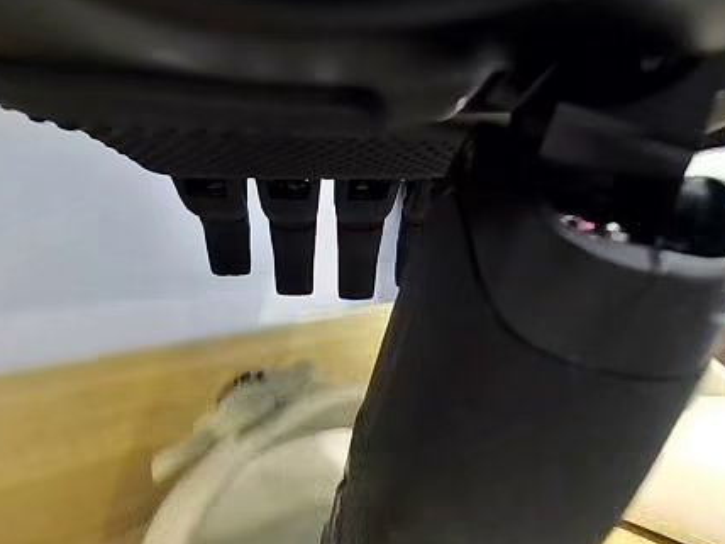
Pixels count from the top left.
Prompt: Looking at this photo, what's the depth of the spot at <542, 451>? [metres] Number only.
Response: 0.064

Prompt: How far away from the viewer does the spot at <475, 538> sit? [metres] Number only.
Response: 0.073

Prompt: Check if the spot at <649, 156> is closer to camera than the spot at <241, 365>. Answer yes or no.
Response: yes

Prompt: Distance between the spot at <649, 156> and the spot at <138, 388> please
[metres] Number only.
Response: 0.236

